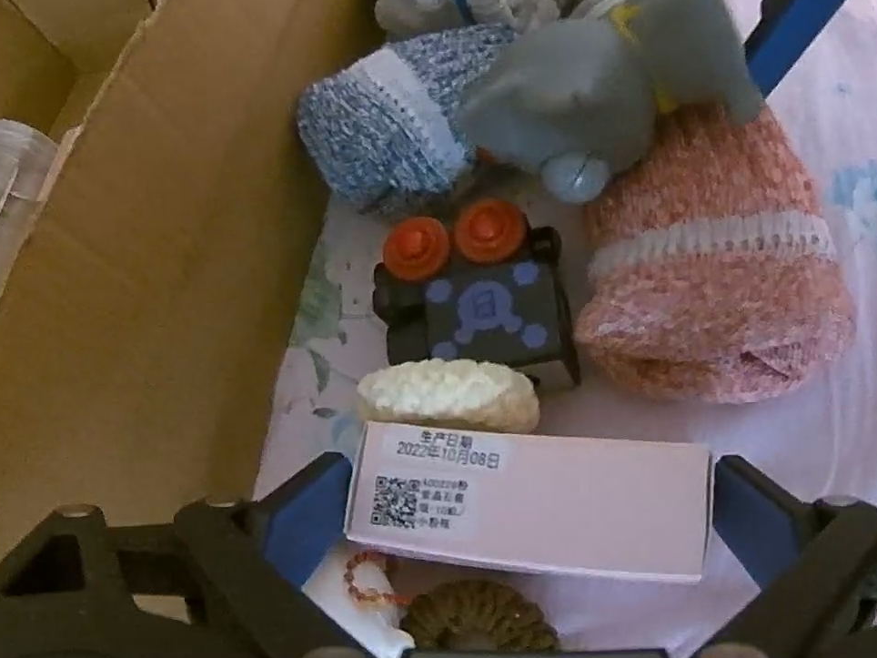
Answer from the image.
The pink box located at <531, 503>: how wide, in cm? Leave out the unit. 3.0
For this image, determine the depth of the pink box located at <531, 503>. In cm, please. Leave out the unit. 13.9
